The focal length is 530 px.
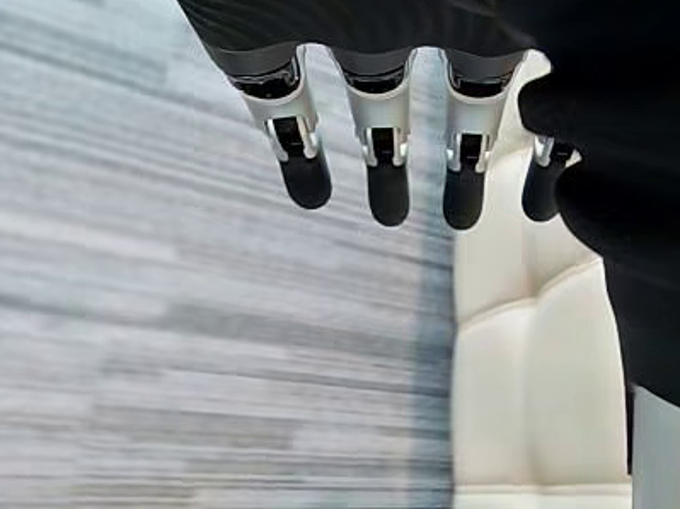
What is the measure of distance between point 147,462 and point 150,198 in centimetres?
29.3

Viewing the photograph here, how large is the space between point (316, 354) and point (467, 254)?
0.741ft

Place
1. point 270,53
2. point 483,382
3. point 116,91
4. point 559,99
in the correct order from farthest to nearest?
point 116,91
point 483,382
point 270,53
point 559,99

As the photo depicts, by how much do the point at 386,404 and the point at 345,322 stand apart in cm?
11.5

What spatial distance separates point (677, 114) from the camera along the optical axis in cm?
4.0

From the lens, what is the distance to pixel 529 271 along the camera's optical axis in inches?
20.17

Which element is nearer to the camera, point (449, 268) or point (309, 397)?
point (309, 397)

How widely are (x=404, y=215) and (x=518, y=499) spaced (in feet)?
1.186

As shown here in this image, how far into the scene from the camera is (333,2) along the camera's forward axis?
84mm

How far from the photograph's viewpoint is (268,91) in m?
0.144

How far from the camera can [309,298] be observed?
0.669 m

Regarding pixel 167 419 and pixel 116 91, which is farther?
pixel 116 91

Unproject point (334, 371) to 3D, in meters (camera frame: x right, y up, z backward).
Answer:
(-0.006, -0.143, -0.642)

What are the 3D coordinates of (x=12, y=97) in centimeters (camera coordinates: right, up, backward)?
(-34.5, 16.4, -66.2)

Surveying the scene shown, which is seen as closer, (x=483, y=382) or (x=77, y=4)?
(x=483, y=382)

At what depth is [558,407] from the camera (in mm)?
422

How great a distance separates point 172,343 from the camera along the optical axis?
0.604 metres

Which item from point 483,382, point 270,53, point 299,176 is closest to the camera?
point 270,53

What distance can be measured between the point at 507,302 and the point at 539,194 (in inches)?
16.42

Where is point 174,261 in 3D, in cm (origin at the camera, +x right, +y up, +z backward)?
(-18.2, -1.1, -64.0)

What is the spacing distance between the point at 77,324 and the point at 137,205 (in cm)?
14.9

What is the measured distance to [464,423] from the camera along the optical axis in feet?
1.898

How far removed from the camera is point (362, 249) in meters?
0.717
